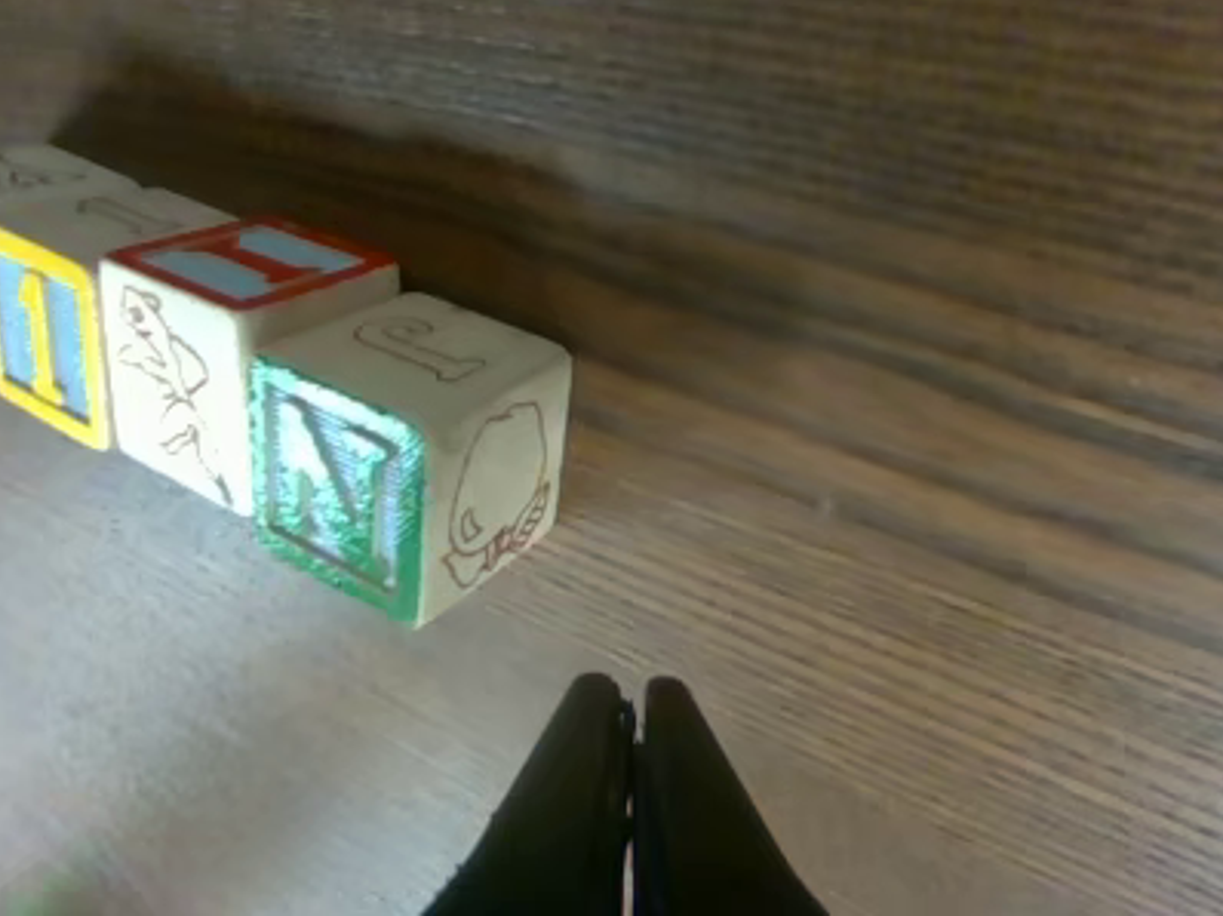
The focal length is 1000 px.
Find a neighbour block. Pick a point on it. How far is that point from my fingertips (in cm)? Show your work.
Where the fingertips would meet: pixel (622, 725), depth ≈ 9.5 cm
Neighbour block: pixel (410, 398), depth ≈ 11.7 cm
Ahead = object depth - fingertip depth = 11.7 - 9.5 = 2.2 cm
Right of the fingertips ≈ -2.5 cm
Down from the fingertips ≈ -3.0 cm
Distance = √(ahead² + right² + down²) = √(2.2² + (-2.5)² + (-3.0)²) = 4.5 cm
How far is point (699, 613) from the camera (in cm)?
14.0
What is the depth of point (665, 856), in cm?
6.2
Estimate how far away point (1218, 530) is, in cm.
10.2
